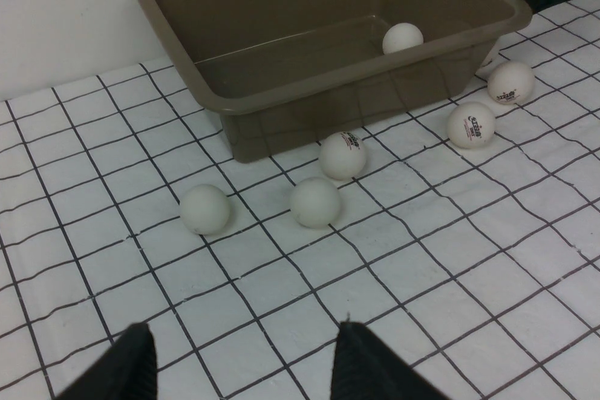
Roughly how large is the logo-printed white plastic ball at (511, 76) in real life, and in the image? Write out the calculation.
True size ≈ 3.9 cm
Opposite edges: (511, 61), (511, 103)
Size in pixels = 103 − 61 = 42 px
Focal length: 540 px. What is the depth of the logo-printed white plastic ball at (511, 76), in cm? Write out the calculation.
Depth = focal length × true size / size in pixels = 540 × 3.9 / 42 = 50.1 cm
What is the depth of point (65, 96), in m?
0.57
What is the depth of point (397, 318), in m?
0.39
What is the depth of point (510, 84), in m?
0.51
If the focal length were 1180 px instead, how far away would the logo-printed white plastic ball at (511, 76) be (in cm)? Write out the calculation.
Depth = focal length × true size / size in pixels = 1180 × 3.9 / 42 = 109.6 cm
